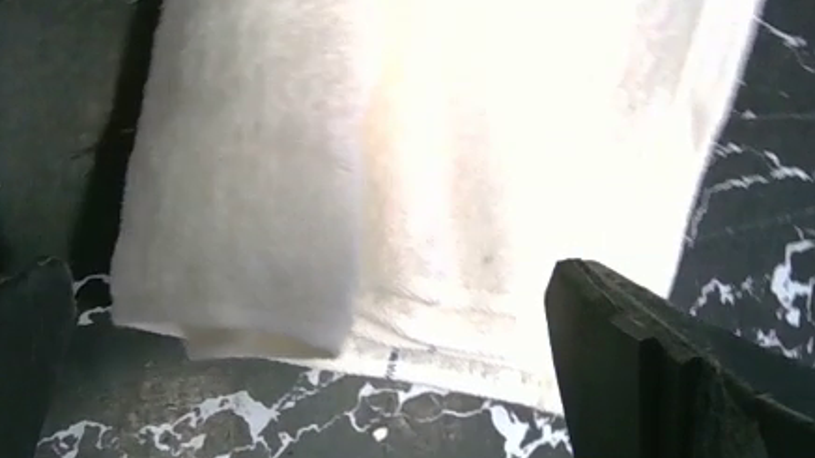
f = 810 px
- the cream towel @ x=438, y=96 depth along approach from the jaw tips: 7.3 cm
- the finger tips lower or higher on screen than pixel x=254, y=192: lower
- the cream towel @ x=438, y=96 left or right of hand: right
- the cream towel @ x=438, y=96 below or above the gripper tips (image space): above
